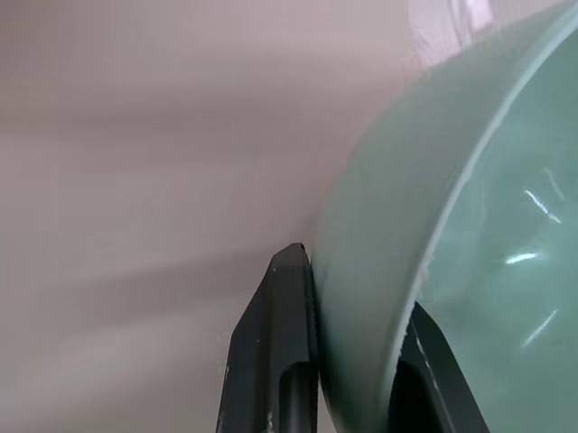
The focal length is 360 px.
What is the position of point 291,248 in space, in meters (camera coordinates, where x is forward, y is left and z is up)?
(0.082, -0.002, -0.007)

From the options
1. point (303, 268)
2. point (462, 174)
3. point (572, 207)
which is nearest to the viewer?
point (462, 174)

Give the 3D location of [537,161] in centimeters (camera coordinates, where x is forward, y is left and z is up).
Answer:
(12.2, -8.8, 2.0)

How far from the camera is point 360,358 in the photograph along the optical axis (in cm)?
6.1

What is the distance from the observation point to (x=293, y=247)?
3.26 inches

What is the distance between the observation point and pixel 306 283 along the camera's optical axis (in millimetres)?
73

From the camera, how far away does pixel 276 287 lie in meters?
0.071

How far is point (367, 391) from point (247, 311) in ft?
0.083

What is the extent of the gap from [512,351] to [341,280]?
114 millimetres

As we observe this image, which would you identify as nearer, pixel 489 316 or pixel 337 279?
pixel 337 279

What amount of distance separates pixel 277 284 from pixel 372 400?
0.087 feet

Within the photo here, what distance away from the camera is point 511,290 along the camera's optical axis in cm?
14.1

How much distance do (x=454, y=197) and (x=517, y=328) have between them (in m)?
0.122

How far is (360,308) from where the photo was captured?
0.200 feet

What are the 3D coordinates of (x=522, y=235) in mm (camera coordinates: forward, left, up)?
(135, -91, -7)

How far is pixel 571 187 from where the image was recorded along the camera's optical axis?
127 mm

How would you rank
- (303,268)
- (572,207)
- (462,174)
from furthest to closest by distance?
(572,207) → (303,268) → (462,174)

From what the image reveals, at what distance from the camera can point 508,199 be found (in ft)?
0.423

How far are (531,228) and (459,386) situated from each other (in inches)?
4.03

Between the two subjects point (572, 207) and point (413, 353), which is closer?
point (413, 353)

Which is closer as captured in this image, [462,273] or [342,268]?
[342,268]

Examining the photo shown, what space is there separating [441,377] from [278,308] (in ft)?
0.100

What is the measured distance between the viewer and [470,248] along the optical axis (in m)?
0.133
